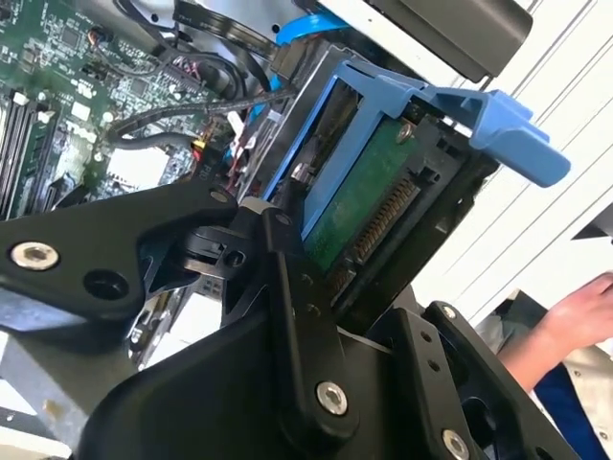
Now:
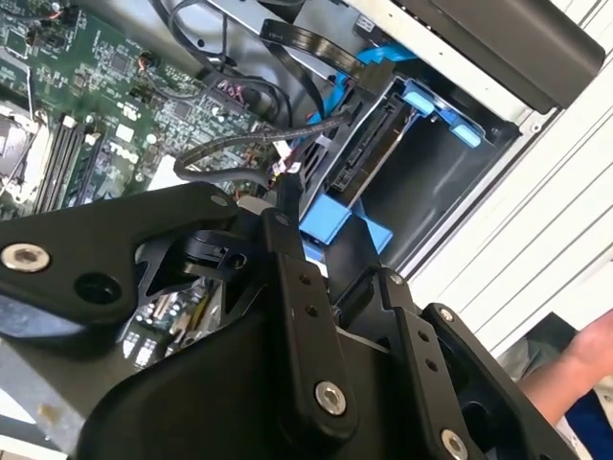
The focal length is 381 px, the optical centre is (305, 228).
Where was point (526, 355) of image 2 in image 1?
[500, 334]
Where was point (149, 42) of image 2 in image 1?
[100, 16]
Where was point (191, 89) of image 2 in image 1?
[146, 66]
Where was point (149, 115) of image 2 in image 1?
[105, 93]
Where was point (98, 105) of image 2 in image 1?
[51, 82]
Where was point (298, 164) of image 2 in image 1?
[253, 139]
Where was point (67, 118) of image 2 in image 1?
[18, 95]
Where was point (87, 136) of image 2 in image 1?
[40, 114]
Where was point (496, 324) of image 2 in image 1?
[464, 301]
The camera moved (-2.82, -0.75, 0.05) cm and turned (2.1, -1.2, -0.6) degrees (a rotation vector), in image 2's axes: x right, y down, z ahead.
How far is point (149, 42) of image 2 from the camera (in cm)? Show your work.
Same point in image 1: (100, 16)
Lens distortion: small
With the camera's turn undone = (100, 16) rotated by (-2.1, 1.2, 0.6) degrees = (116, 34)
Disparity in x = 116 − 149 = -33 px
Pixels from centre = 116 − 305 = -189 px
Depth = (focal length × move right − pixels from centre × move ahead) ÷ disparity = (381 × (-2.82) − (-189) × 0.05) ÷ (-33) = (-1074.42 − (-9.45)) ÷ (-33) = -1064.97 ÷ (-33) = 32.3 cm
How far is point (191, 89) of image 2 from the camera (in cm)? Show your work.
Same point in image 1: (146, 66)
Lens distortion: small
With the camera's turn undone = (146, 66) rotated by (-2.1, 1.2, 0.6) degrees = (159, 82)
Disparity in x = 159 − 191 = -32 px
Pixels from centre = 159 − 305 = -146 px
Depth = (focal length × move right − pixels from centre × move ahead) ÷ disparity = (381 × (-2.82) − (-146) × 0.05) ÷ (-32) = (-1074.42 − (-7.3)) ÷ (-32) = -1067.12 ÷ (-32) = 33.3 cm
